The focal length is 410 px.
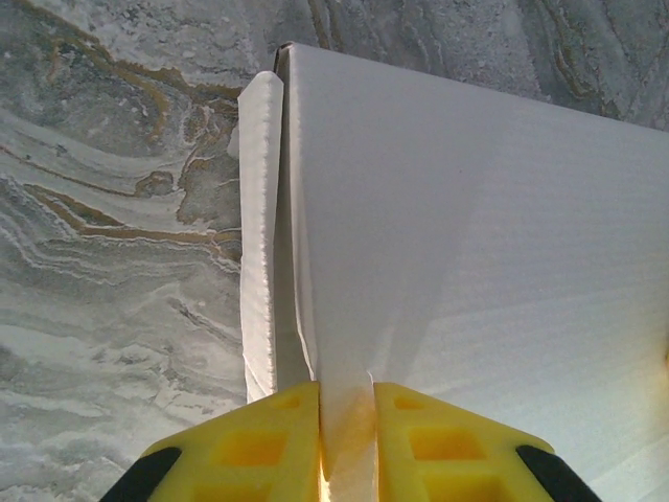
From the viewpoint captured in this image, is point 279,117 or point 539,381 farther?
point 539,381

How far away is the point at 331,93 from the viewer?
4.27 inches

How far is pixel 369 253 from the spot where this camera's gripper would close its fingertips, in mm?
37

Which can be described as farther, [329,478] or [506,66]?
[506,66]

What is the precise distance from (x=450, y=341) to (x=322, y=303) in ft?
0.143

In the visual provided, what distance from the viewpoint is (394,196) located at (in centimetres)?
11.1

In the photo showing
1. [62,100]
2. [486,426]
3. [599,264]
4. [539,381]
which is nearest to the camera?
[486,426]

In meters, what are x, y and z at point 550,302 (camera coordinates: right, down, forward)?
(0.075, 0.018, 0.145)

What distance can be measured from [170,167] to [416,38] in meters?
0.101

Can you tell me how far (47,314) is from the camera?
0.325 feet

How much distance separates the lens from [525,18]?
0.180 meters

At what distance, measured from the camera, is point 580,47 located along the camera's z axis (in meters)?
0.202

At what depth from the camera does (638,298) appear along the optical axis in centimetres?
18.1

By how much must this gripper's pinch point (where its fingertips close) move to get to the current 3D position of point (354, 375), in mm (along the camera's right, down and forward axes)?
(2, -6, 3)

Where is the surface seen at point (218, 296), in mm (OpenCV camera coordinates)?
(-35, 13, 120)

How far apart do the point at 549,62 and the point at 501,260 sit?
4.64 inches

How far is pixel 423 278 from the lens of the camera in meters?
0.113

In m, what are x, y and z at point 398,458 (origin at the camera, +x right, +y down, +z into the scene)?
(0.009, 0.031, 0.060)

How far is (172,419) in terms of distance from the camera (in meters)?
0.116

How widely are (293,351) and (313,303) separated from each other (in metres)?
0.013

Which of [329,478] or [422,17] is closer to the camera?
[329,478]

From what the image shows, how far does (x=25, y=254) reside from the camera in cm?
9.6

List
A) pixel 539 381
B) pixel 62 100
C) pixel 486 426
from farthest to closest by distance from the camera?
pixel 539 381
pixel 62 100
pixel 486 426

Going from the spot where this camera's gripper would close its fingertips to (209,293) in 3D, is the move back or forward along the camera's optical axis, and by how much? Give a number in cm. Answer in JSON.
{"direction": "forward", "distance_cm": 2.6}

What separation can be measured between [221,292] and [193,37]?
2.81 inches

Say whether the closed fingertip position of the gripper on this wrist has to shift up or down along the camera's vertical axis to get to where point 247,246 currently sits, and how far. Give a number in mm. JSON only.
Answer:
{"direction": "up", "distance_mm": 36}

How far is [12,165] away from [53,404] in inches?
2.30
